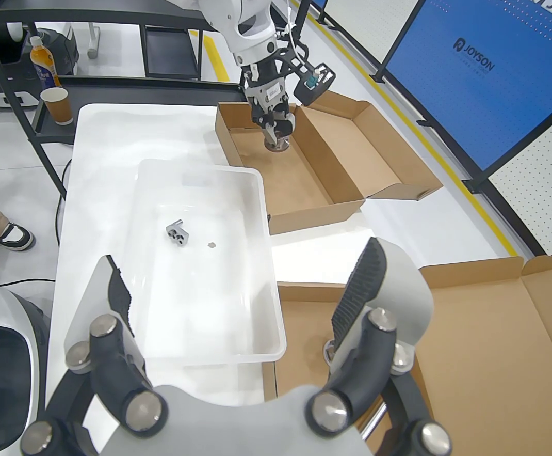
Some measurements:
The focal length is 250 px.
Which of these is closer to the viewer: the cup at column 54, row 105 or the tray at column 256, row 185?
the tray

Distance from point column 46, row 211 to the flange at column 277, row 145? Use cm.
roughly 116.1 cm

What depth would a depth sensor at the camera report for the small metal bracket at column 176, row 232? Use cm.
roughly 40.6 cm

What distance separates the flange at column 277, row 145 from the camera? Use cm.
roughly 53.8 cm

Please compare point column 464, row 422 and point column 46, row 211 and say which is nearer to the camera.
point column 464, row 422

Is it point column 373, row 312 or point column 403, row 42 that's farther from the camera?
point column 403, row 42

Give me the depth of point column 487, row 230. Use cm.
roughly 177.9 cm

